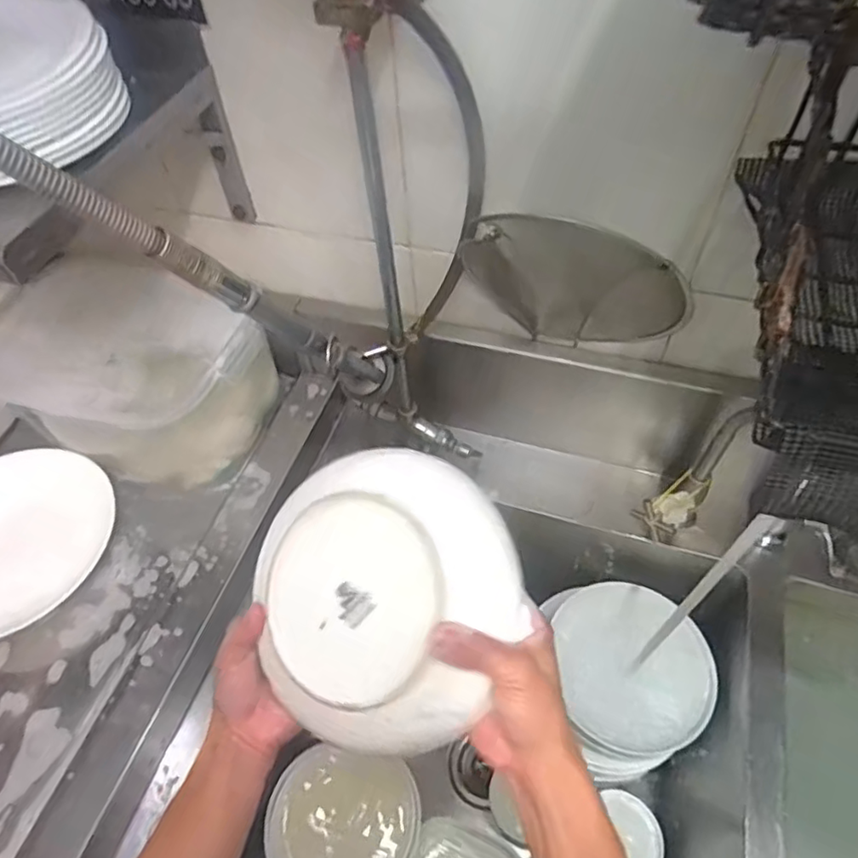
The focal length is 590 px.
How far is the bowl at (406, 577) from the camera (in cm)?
45.0
